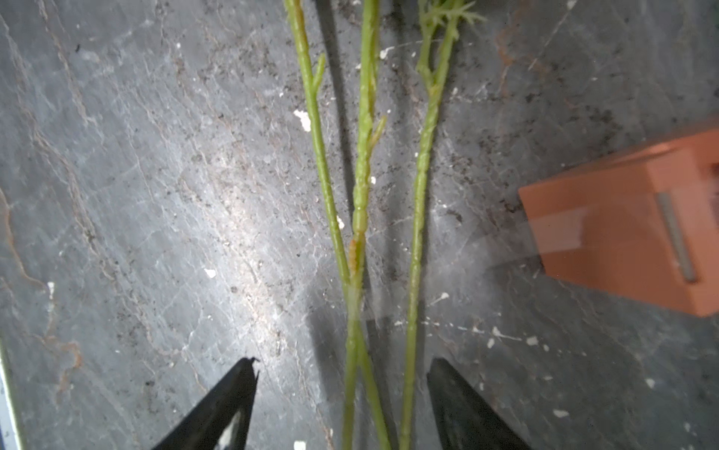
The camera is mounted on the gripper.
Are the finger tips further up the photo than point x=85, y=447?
Yes.
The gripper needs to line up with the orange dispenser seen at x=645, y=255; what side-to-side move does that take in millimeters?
Right 85 millimeters.
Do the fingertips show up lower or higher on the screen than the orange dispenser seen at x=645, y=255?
Lower.
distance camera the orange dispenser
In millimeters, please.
72 millimeters.
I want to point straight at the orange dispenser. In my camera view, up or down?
Up.
